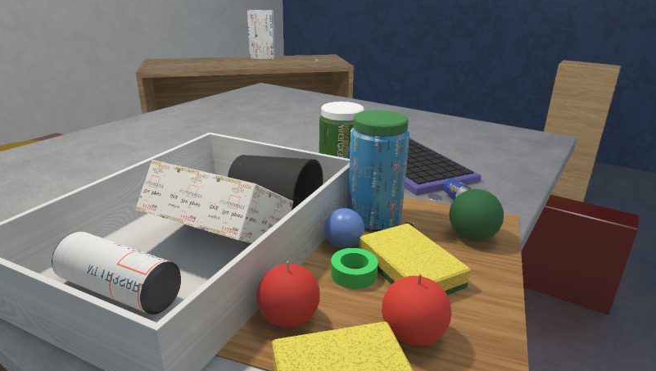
Find the distance between the jar at (378, 167) and the camera. Use centimeters. 57.5
Find the distance between the surface at (344, 269) and the camera. Use centimeters. 50.7
Find the distance between the ball at (476, 214) and the camera. Use centimeters. 56.4
Find the distance between the box at (211, 201) and the camera. Use centimeters. 50.3
Find the distance between the surface at (363, 166) and the camera. Use centimeters. 58.2
Find the distance between the surface at (222, 181) and the camera. Use centimeters. 50.5
I'd like to know which is nearer the camera: the surface at (290, 134) or the surface at (75, 181). surface at (75, 181)
